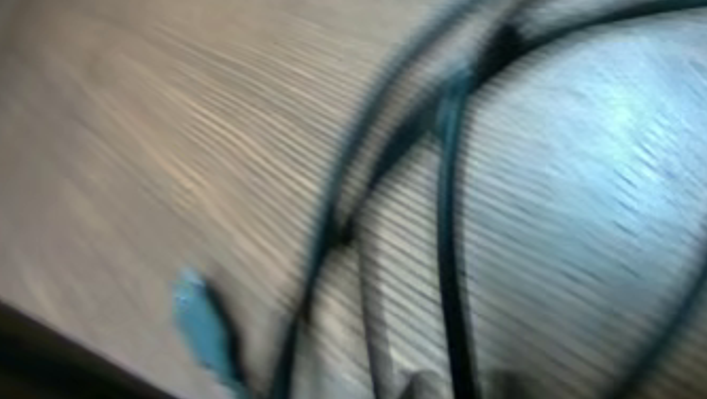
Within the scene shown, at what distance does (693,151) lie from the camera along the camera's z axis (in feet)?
0.413

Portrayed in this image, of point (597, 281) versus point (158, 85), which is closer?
point (597, 281)

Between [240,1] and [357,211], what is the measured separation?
0.482ft

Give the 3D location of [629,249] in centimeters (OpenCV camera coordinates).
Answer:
(5.4, 1.0, 13.0)

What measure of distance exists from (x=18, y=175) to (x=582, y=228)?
1.304 feet

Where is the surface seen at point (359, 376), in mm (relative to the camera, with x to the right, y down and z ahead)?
(2, 44, 177)

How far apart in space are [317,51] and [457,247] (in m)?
0.108

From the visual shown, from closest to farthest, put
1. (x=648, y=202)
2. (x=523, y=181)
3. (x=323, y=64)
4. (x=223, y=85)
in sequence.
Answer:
(x=648, y=202), (x=523, y=181), (x=323, y=64), (x=223, y=85)

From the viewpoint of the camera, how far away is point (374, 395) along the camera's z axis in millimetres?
171

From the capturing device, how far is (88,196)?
0.355 m

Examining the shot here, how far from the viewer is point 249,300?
22.4 cm

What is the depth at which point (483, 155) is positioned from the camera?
16.8 centimetres

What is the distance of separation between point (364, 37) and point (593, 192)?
0.360 ft

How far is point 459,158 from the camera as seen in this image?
0.565 ft

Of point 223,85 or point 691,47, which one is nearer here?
point 691,47

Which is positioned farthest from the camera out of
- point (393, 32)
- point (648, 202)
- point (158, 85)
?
point (158, 85)

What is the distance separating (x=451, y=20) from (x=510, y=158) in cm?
5.4

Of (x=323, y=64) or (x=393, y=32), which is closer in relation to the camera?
(x=393, y=32)

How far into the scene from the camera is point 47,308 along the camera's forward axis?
344mm

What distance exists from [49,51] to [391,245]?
400 millimetres

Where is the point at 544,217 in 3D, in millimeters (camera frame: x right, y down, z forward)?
(42, 4, 148)

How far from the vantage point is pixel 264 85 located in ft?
0.862

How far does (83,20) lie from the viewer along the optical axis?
1.542 feet
